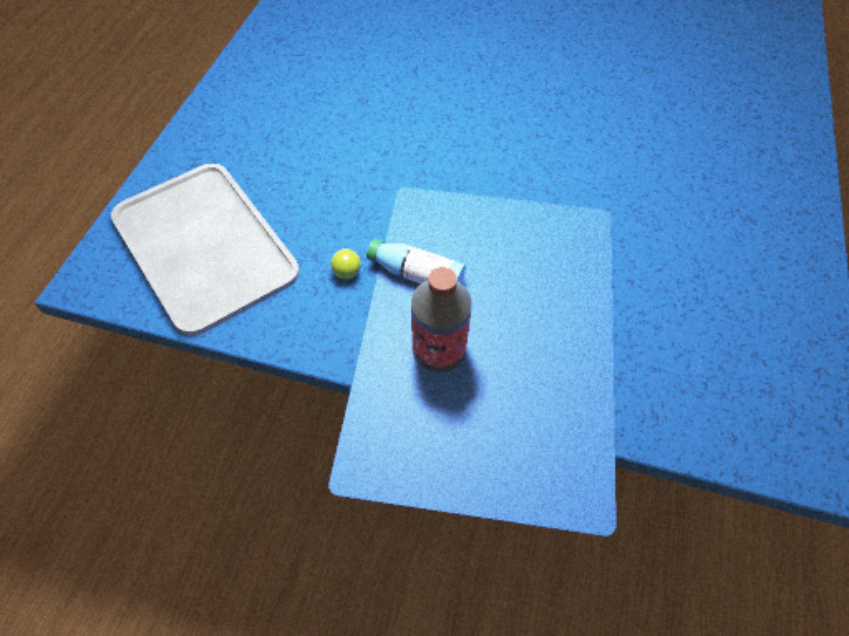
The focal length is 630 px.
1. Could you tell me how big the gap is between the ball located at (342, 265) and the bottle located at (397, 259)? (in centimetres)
approx. 0.9 cm
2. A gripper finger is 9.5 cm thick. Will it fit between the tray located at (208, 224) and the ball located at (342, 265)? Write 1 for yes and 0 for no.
0
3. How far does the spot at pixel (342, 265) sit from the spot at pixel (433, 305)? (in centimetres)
approx. 19.1 cm
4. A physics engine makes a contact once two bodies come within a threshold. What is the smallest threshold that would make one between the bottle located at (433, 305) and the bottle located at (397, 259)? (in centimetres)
approx. 3.9 cm
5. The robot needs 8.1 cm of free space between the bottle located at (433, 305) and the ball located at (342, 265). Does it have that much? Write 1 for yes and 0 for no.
1
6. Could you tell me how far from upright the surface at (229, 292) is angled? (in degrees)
approx. 90°
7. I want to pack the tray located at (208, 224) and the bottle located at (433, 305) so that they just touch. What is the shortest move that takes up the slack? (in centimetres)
approx. 18.3 cm
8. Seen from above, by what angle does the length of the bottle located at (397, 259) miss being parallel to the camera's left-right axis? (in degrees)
approx. 23°
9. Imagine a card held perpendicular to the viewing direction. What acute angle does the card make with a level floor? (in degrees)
approx. 32°
